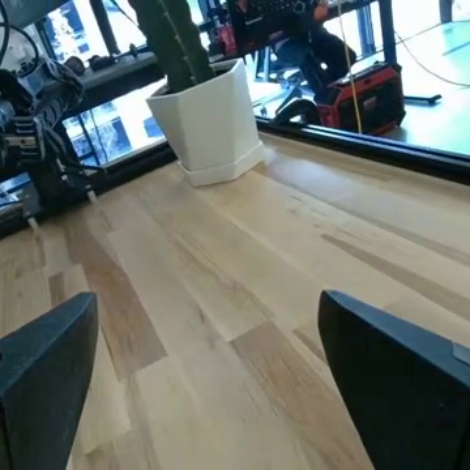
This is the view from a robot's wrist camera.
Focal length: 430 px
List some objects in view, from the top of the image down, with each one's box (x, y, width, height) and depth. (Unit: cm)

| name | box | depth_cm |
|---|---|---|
| green cactus | [128, 0, 87, 93] | 54.1 |
| white hexagonal pot | [148, 59, 117, 128] | 55.6 |

